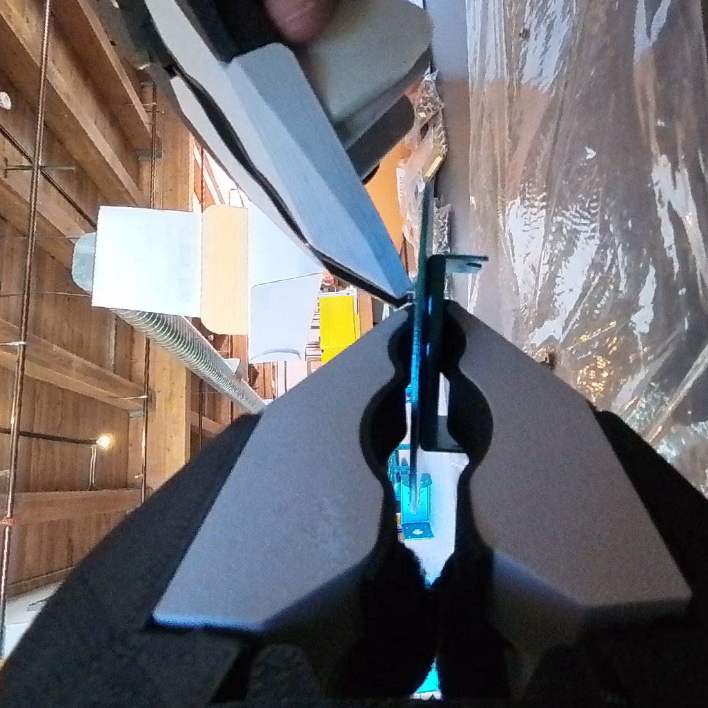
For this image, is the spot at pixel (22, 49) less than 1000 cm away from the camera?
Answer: Yes.
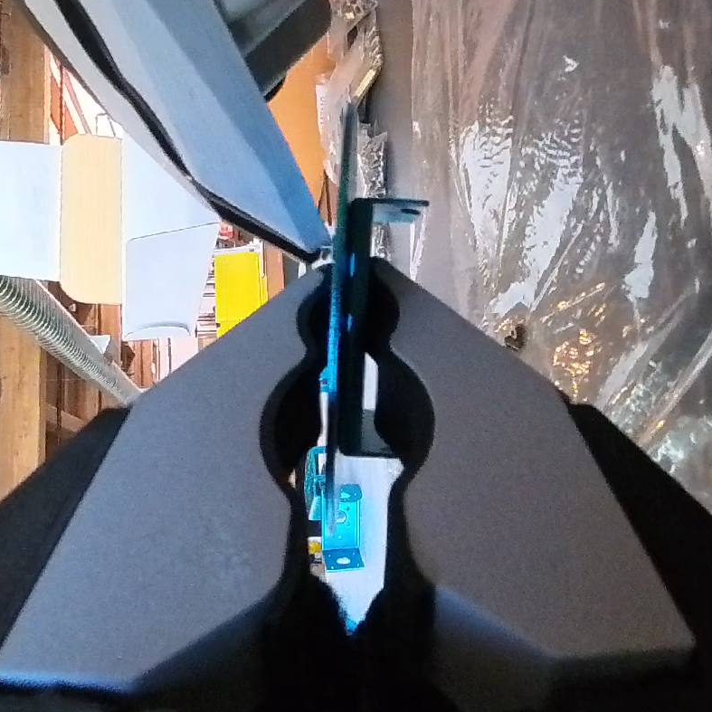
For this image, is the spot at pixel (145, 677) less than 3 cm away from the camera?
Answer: No.
